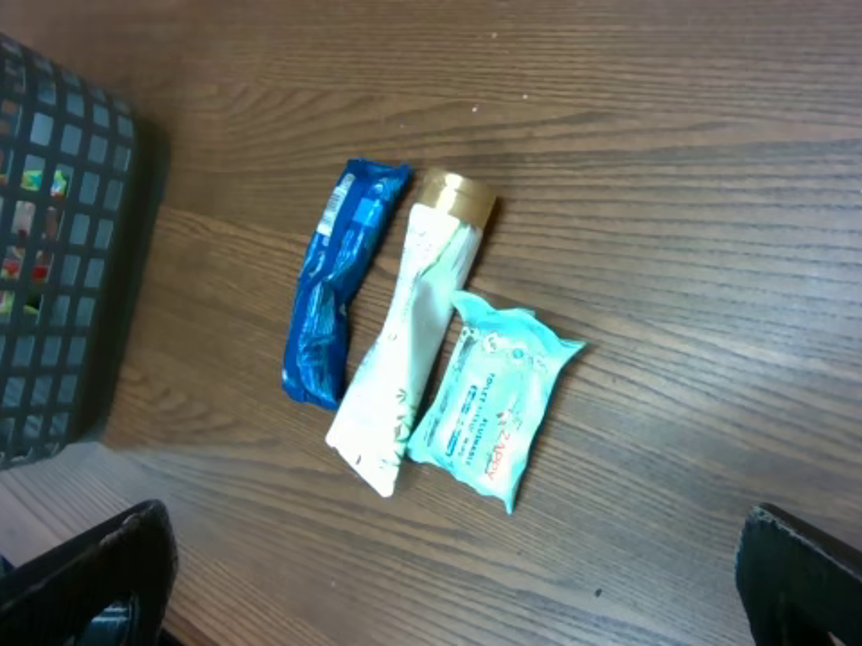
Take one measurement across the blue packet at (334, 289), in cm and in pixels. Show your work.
Physical size ≈ 18.9 cm
Edges: (300, 401), (374, 161)
Apparent size = √((374 - 300)² + (401 - 161)²) = 251 px
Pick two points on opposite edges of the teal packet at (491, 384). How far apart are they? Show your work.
Physical size ≈ 11.2 cm
Edges: (452, 474), (523, 311)
Apparent size = √((523 - 452)² + (474 - 311)²) = 178 px
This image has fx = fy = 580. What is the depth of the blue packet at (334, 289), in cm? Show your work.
Distance from the camera = focal length × physical size / apparent size = 580 × 18.9 / 251 = 43.7 cm
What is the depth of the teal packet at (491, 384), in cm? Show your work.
Distance from the camera = focal length × physical size / apparent size = 580 × 11.2 / 178 = 36.5 cm
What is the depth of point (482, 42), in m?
0.410
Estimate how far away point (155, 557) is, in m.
0.090
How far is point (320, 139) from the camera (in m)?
0.475
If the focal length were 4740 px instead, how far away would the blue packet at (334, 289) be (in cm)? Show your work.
Distance from the camera = focal length × physical size / apparent size = 4740 × 18.9 / 251 = 356.9 cm
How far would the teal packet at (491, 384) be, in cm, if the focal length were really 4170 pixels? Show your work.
Distance from the camera = focal length × physical size / apparent size = 4170 × 11.2 / 178 = 262.4 cm
